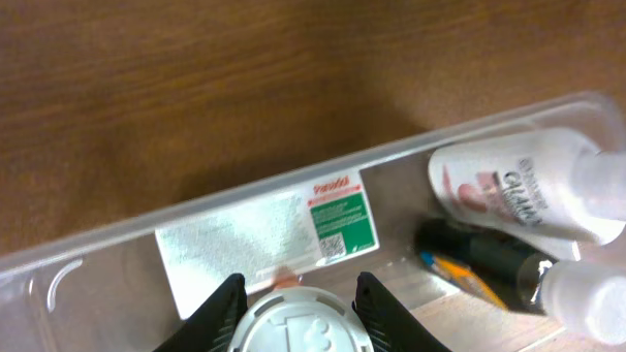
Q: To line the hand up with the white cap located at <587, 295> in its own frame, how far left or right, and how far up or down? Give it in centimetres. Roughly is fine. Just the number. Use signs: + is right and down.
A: (11, 3)
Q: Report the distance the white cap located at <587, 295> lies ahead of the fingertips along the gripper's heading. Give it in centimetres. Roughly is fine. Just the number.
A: 3
